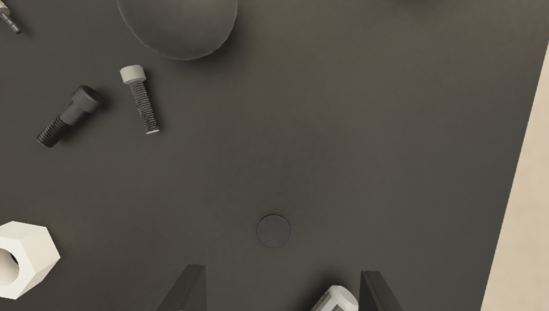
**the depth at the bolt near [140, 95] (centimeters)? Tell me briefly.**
About 17.3 centimetres from the camera.

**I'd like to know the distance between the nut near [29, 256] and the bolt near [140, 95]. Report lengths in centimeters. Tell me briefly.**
Best guess: 11.7 centimetres.

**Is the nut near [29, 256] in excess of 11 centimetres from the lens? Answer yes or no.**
Yes.

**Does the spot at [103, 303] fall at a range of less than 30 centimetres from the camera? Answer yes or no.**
Yes.

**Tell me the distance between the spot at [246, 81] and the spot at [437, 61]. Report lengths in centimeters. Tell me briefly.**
About 11.4 centimetres apart.

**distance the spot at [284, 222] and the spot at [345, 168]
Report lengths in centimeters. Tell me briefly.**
roughly 5.2 centimetres

